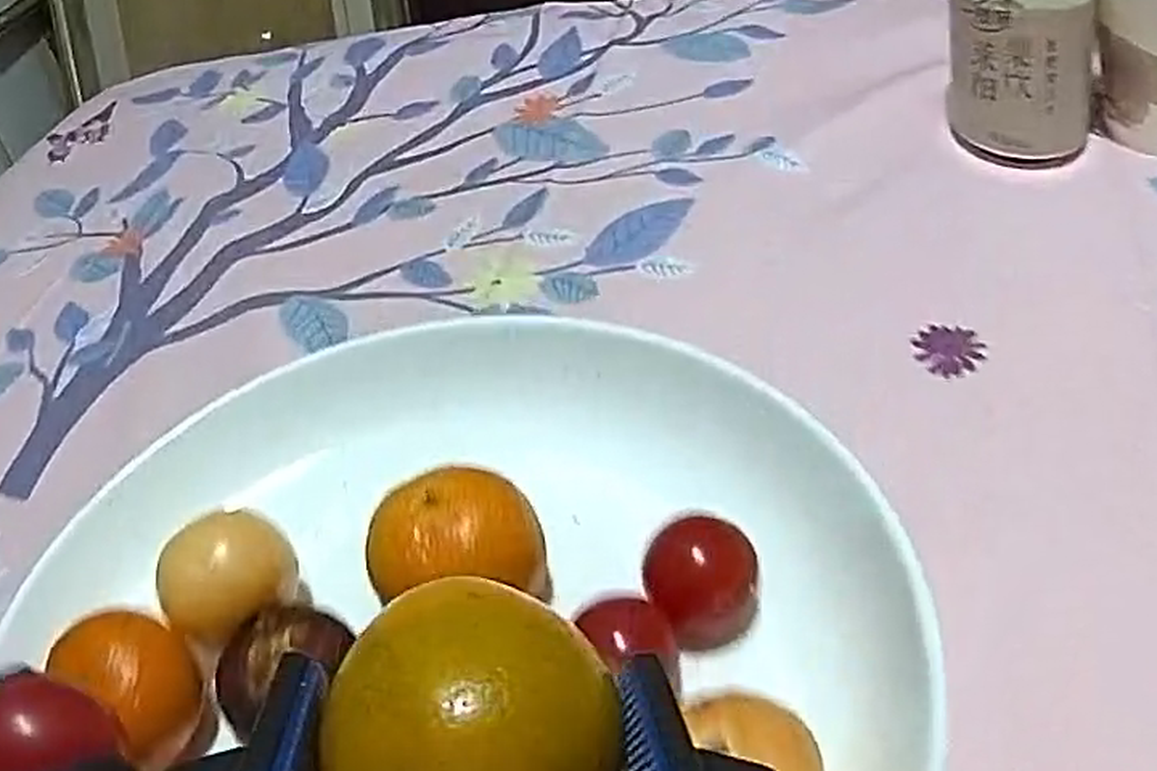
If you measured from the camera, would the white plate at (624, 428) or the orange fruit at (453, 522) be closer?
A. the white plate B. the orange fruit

B. the orange fruit

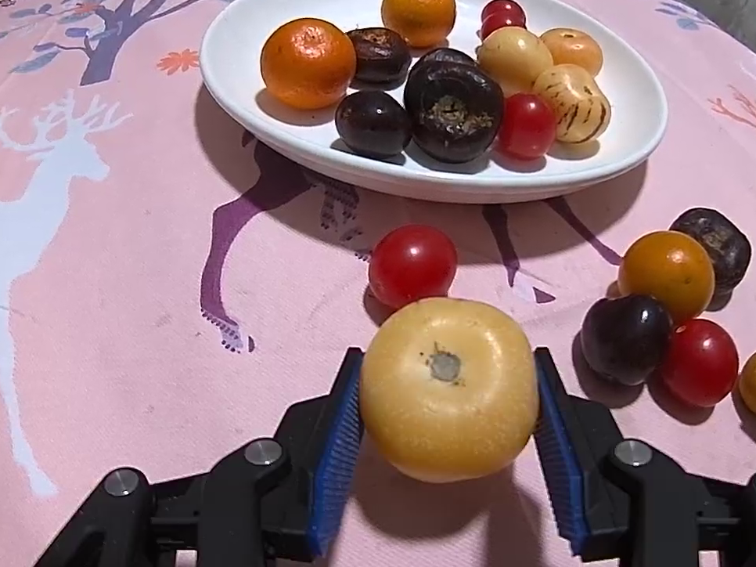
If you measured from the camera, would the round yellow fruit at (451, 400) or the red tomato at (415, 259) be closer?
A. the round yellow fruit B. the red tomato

A. the round yellow fruit

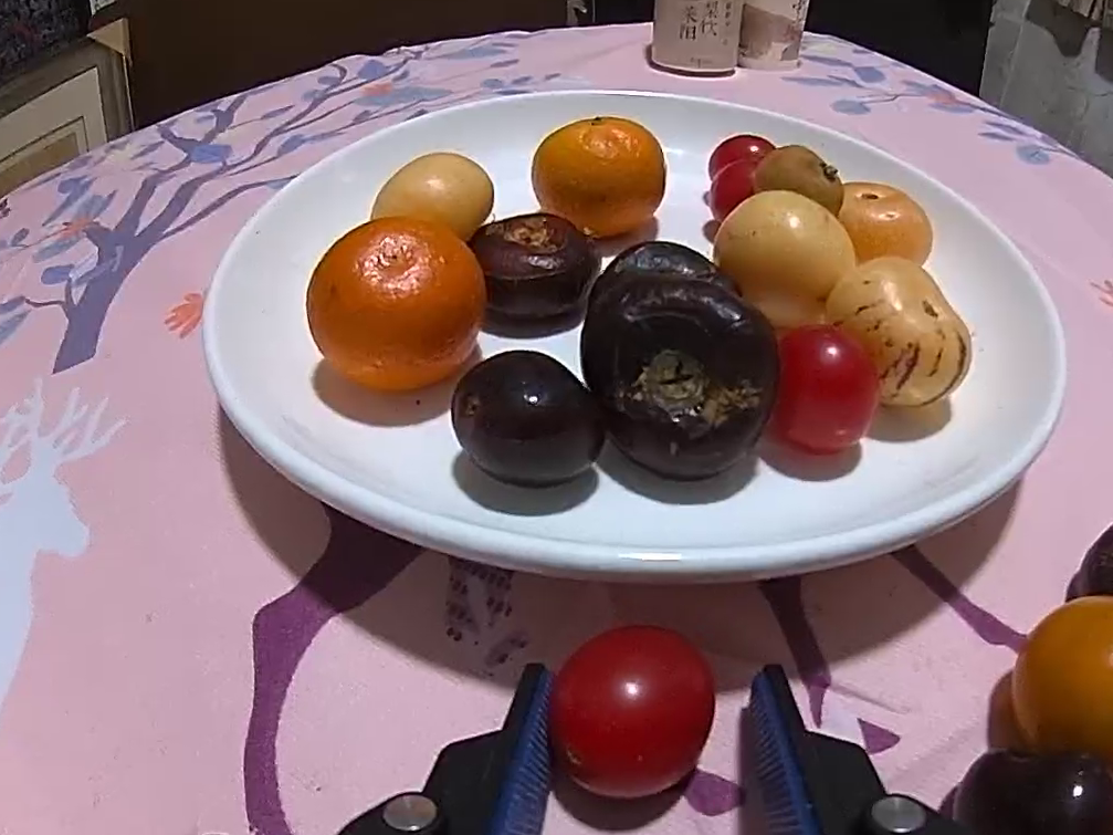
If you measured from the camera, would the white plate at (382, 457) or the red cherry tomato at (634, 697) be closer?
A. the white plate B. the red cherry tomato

B. the red cherry tomato

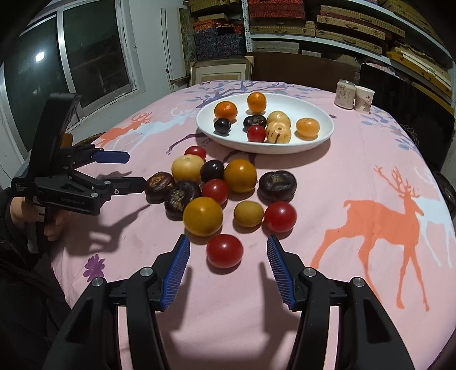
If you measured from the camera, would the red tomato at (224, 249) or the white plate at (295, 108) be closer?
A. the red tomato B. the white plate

A. the red tomato

